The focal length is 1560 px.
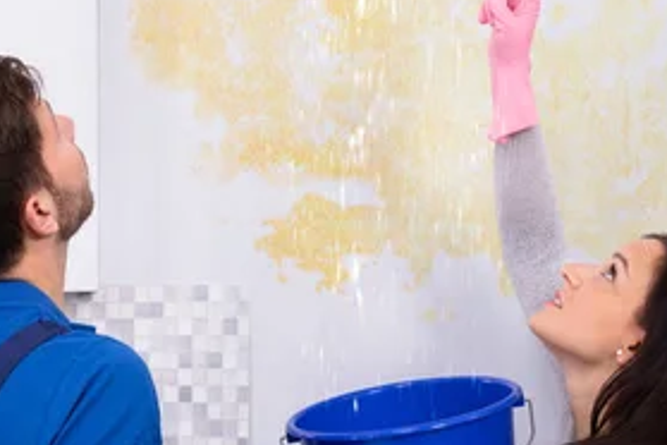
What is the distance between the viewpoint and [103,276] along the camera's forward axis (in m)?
2.45

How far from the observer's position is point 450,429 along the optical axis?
69.8 inches

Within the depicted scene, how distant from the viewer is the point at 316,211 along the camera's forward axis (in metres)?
2.34

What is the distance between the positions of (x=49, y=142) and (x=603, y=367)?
0.75 meters

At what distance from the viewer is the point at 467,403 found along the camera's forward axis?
207 cm

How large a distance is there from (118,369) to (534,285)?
0.75 m

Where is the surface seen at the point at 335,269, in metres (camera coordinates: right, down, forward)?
(0.00, 0.07, 2.33)

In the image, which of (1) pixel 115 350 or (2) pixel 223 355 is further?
(2) pixel 223 355

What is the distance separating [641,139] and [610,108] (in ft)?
0.21

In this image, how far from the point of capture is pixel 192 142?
2.40m

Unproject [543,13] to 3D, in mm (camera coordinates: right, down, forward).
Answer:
(303, -301, 2233)

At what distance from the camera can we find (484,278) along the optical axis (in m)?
2.26

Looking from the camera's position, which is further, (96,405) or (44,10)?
(44,10)

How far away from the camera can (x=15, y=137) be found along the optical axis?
152cm

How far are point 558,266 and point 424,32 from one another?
0.45m

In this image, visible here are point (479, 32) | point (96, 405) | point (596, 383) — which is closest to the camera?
point (96, 405)

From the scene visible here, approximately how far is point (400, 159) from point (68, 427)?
0.97m

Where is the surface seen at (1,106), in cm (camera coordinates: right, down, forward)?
(-33, -11, 153)

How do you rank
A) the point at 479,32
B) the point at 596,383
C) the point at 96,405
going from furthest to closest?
the point at 479,32
the point at 596,383
the point at 96,405

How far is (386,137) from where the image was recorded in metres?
2.31

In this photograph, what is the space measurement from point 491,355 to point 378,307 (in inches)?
7.2

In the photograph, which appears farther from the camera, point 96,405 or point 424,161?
point 424,161

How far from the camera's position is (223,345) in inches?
93.5
